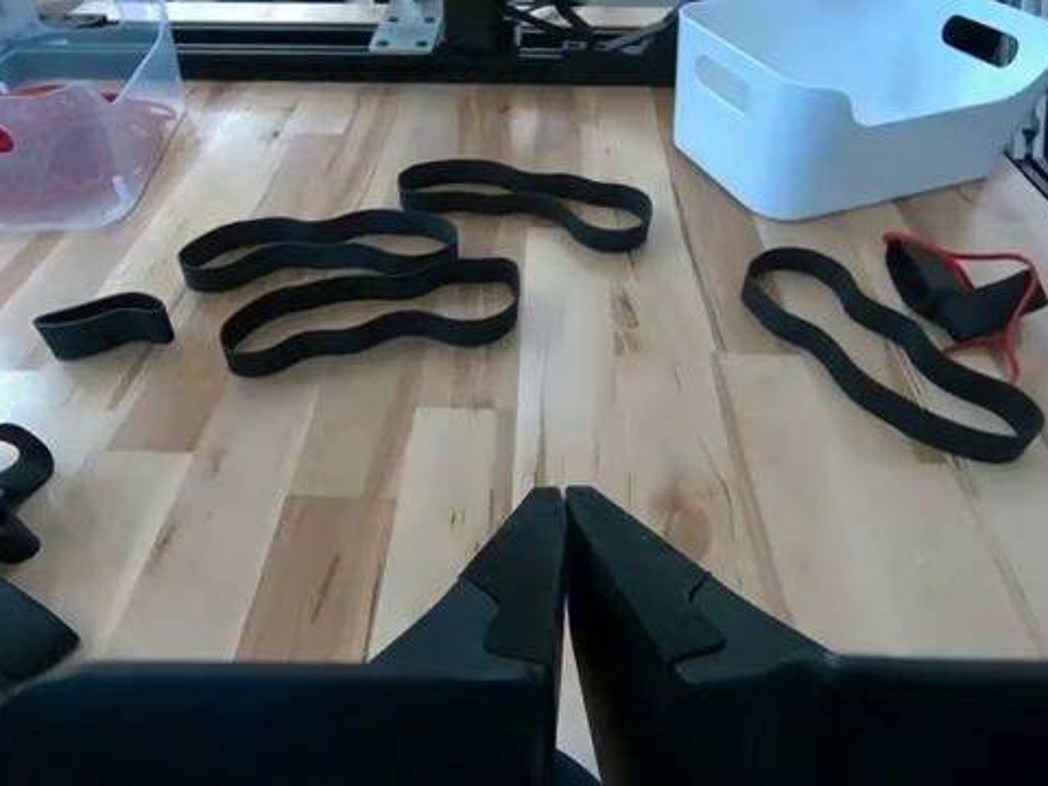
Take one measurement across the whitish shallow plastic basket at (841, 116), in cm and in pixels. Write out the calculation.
Physical size ≈ 20.0 cm
Edge pixels: (675, 110), (1029, 110)
Size in pixels = 1029 - 675 = 354 px
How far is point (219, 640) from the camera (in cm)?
23.4
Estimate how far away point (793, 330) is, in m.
0.33
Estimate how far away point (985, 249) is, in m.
0.39
